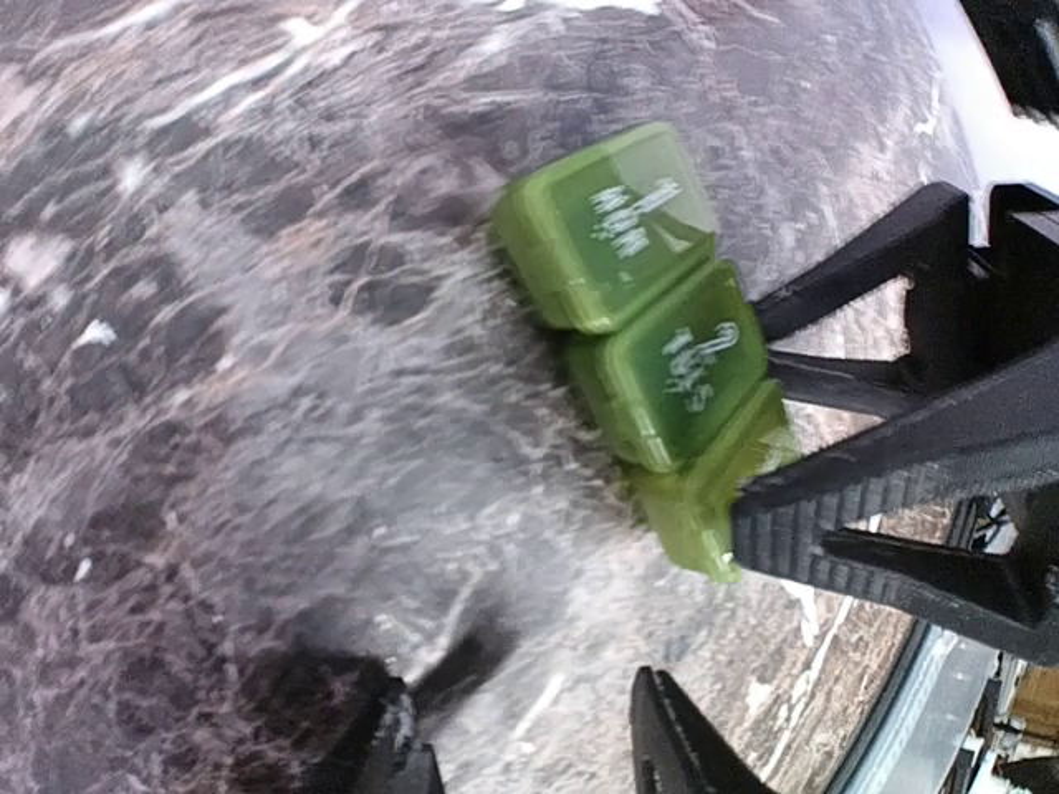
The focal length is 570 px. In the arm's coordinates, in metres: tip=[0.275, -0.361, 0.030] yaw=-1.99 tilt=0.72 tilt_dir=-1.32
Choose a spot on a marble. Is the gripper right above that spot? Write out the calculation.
Marble: pixel (303, 463)
Going straight down, the gripper lands at: (486, 670)
Error right in the image: about -0.033 m
Error up in the image: about 0.044 m
Image right, in the arm's axes = (cos(yaw), sin(yaw)) = (cos(-1.99), sin(-1.99)) = (-0.407, -0.913)
Image up, in the arm's axes = (-sin(yaw), cos(yaw)) = (0.913, -0.407)
Move = error right * image right + error up * image up = -0.033 * (-0.407, -0.913) + 0.044 * (0.913, -0.407) = (0.054, 0.012) m
Target = tip + move = (0.275, -0.361) + (0.054, 0.012) = (0.329, -0.349) m
Length of the move = sqrt(0.054^2 + 0.012^2) = 0.055 m
Lined up (within 0.02 m)? 0.055 >= 0.02, so no
